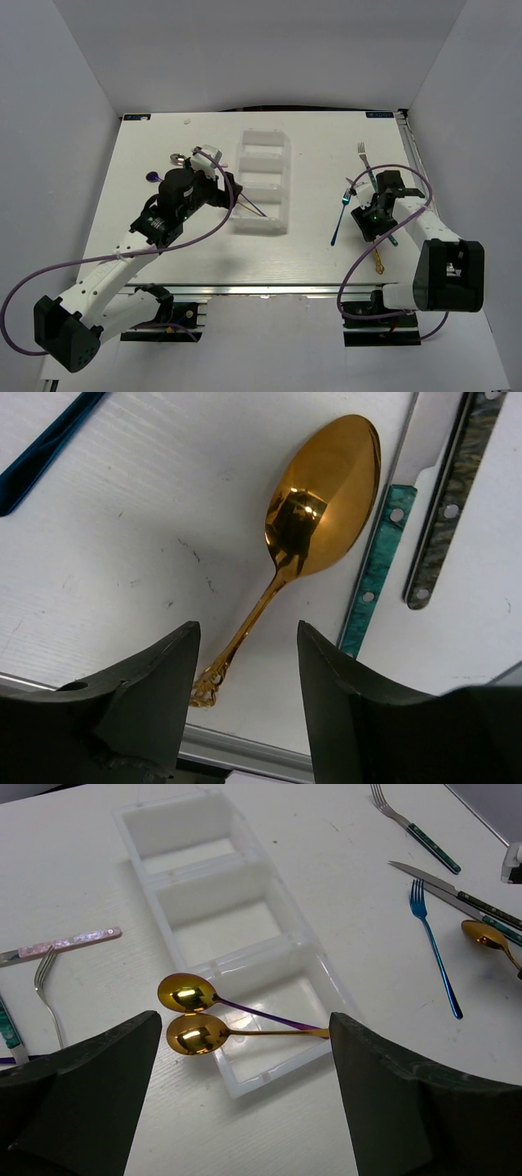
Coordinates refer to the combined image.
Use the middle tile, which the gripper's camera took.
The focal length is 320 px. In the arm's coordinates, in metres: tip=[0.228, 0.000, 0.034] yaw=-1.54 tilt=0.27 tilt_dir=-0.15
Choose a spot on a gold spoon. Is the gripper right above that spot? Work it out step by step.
Gold spoon: at (326, 498)
Spot straight below the gripper: (247, 592)
Error right in the image ~ 0.034 m
Error up in the image ~ 0.056 m
Image right, in the arm's axes = (cos(yaw), sin(yaw)) = (cos(-1.54), sin(-1.54)) = (0.031, -1.000)
Image up, in the arm's axes = (-sin(yaw), cos(yaw)) = (1.000, 0.031)
Move = error right * image right + error up * image up = 0.034 * (0.031, -1.000) + 0.056 * (1.000, 0.031) = (0.057, -0.032) m
Goal = tip + move = (0.228, 0.000) + (0.057, -0.032) = (0.285, -0.032) m
Length of the move = sqrt(0.057**2 + (-0.032)**2) = 0.065 m
Lined up (within 0.02 m)? 0.065 >= 0.02, so no
